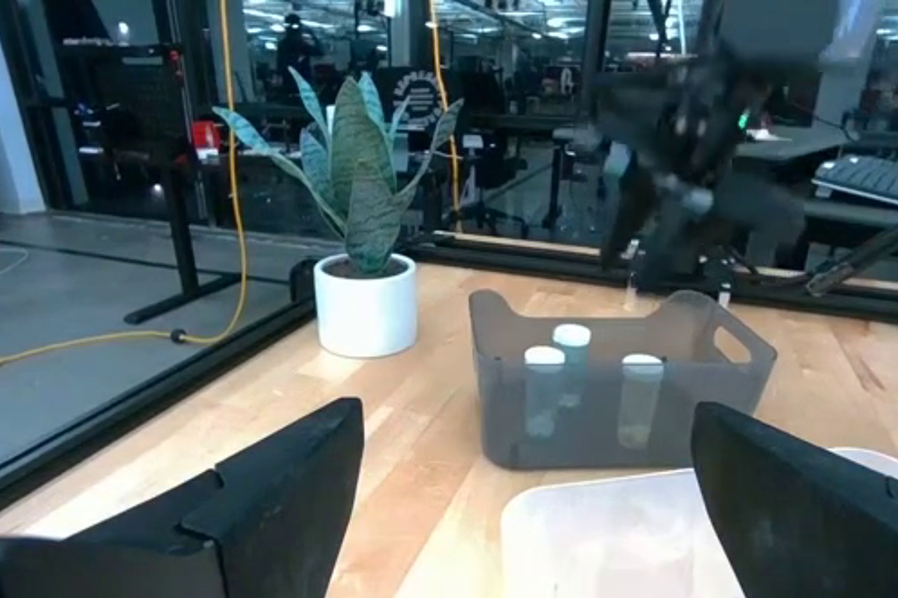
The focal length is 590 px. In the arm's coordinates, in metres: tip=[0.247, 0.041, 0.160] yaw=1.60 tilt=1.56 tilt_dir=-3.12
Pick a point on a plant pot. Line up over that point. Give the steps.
Plant pot: at (366, 307)
Where the gripper would land: below the image
Offset right in the image ≈ -0.105 m
Offset up in the image ≈ 0.413 m
Image right, in the arm's axes = (cos(yaw), sin(yaw)) = (cos(1.60), sin(1.60)) = (-0.029, 1.000)
Image up, in the arm's axes = (-sin(yaw), cos(yaw)) = (-1.000, -0.029)
Move = offset right × image right + offset up × image up = -0.105 × (-0.029, 1.000) + 0.413 × (-1.000, -0.029) = (-0.410, -0.117) m
Goal = tip + move = (0.247, 0.041) + (-0.410, -0.117) = (-0.163, -0.076) m
Distance to move = √((-0.410)² + (-0.117)²) = 0.426 m
Lined up already (within 0.02 m)? 0.426 ≥ 0.02, so no
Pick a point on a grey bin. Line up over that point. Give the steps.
Grey bin: at (671, 334)
Where the gripper would land: below the image
Offset right in the image ≈ 0.163 m
Offset up in the image ≈ 0.371 m
Image right, in the arm's axes = (cos(yaw), sin(yaw)) = (cos(1.60), sin(1.60)) = (-0.029, 1.000)
Image up, in the arm's axes = (-sin(yaw), cos(yaw)) = (-1.000, -0.029)
Move = offset right × image right + offset up × image up = 0.163 × (-0.029, 1.000) + 0.371 × (-1.000, -0.029) = (-0.376, 0.152) m
Goal = tip + move = (0.247, 0.041) + (-0.376, 0.152) = (-0.129, 0.193) m
Distance to move = √((-0.376)² + 0.152²) = 0.406 m
Lined up already (within 0.02 m)? 0.406 ≥ 0.02, so no
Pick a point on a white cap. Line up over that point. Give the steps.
White cap: at (570, 334)
Where the gripper would land: below the image
Offset right in the image ≈ 0.066 m
Offset up in the image ≈ 0.318 m
Image right, in the arm's axes = (cos(yaw), sin(yaw)) = (cos(1.60), sin(1.60)) = (-0.029, 1.000)
Image up, in the arm's axes = (-sin(yaw), cos(yaw)) = (-1.000, -0.029)
Move = offset right × image right + offset up × image up = 0.066 × (-0.029, 1.000) + 0.318 × (-1.000, -0.029) = (-0.320, 0.057) m
Goal = tip + move = (0.247, 0.041) + (-0.320, 0.057) = (-0.073, 0.098) m
Distance to move = √((-0.320)² + 0.057²) = 0.325 m
Lined up already (within 0.02 m)? 0.325 ≥ 0.02, so no
